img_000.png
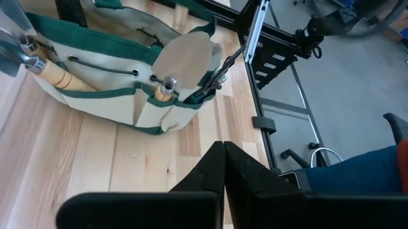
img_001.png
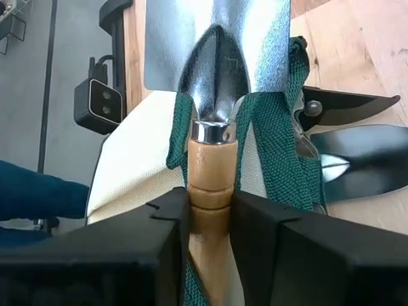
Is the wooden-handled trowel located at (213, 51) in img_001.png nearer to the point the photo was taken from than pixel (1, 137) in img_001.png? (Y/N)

Y.

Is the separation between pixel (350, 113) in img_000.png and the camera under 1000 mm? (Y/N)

N.

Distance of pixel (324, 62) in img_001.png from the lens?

223 mm.

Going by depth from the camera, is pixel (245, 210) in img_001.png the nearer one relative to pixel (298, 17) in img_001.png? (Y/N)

Y.

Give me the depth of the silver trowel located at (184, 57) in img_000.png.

192 mm.

